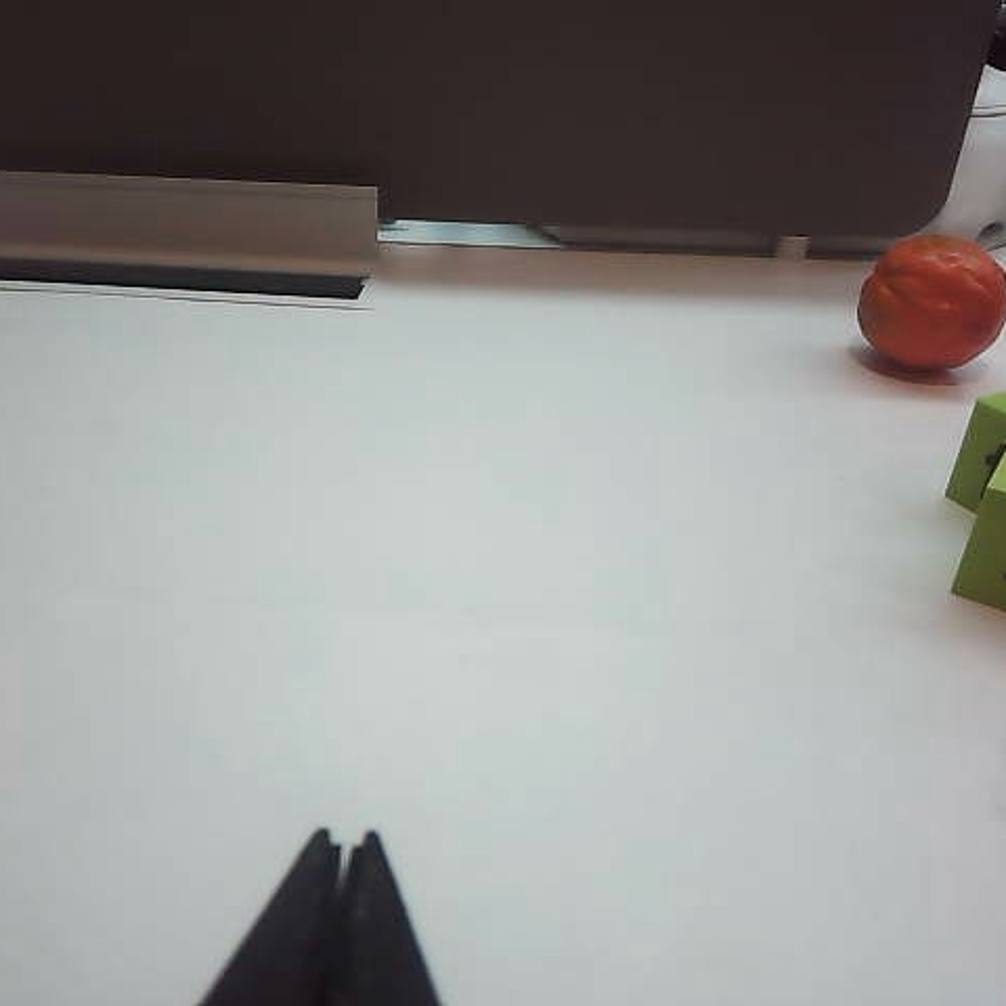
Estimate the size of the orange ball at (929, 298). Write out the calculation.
True size ≈ 7.8 cm
Opposite edges: (884, 253), (982, 351)
Size in pixels = sqrt((982 - 884)^2 + (351 - 253)^2) = 139 px
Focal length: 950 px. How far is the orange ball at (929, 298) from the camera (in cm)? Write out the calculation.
Distance from the camera = focal length * true size / size in pixels = 950 * 7.8 / 139 = 53.3 cm
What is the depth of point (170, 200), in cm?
73.6
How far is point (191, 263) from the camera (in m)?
0.738
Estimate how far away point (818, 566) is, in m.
0.396
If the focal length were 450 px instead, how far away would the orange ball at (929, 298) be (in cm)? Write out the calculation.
Distance from the camera = focal length * true size / size in pixels = 450 * 7.8 / 139 = 25.3 cm
